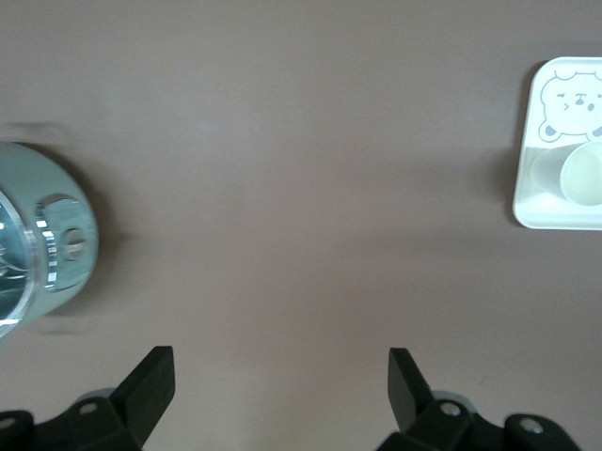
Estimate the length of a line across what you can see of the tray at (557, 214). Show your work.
Physical size ≈ 22.3 cm
Edges: (557, 58), (557, 229)
Size in pixels = 229 - 58 = 171 px
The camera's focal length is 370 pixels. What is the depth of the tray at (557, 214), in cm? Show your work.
Depth = focal length * physical size / size in pixels = 370 * 22.3 / 171 = 48.3 cm
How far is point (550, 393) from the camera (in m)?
0.569
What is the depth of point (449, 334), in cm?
55.3
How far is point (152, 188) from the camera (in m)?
0.519
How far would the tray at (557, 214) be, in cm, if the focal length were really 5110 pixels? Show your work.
Depth = focal length * physical size / size in pixels = 5110 * 22.3 / 171 = 666.4 cm
